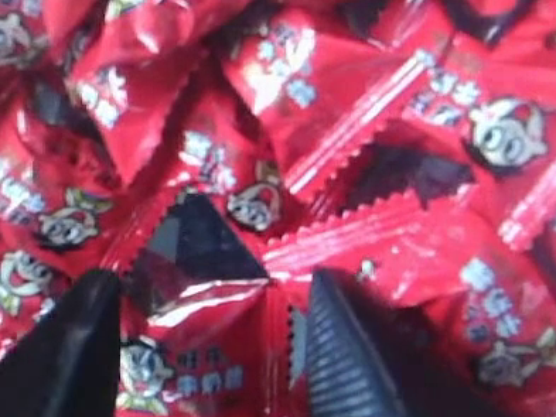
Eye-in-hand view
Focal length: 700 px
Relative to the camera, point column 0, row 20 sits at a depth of 11.5 cm.
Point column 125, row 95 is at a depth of 11.7 cm.
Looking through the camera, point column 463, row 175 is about 11.7 cm away.
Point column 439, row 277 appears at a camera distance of 11.3 cm.
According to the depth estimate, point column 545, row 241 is 11.4 cm from the camera.
